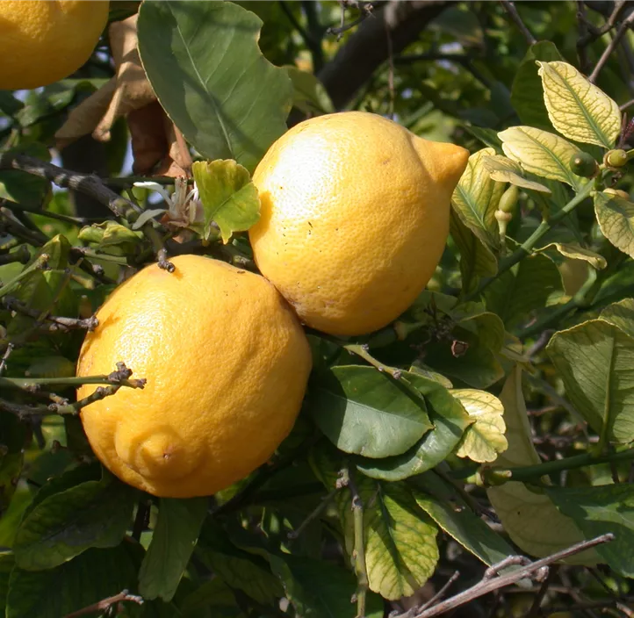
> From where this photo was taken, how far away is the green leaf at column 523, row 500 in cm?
about 47.4 cm
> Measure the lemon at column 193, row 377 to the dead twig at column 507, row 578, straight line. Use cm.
about 10.5 cm
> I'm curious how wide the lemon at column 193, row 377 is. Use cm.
about 7.0 cm
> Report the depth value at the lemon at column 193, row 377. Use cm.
about 38.3 cm
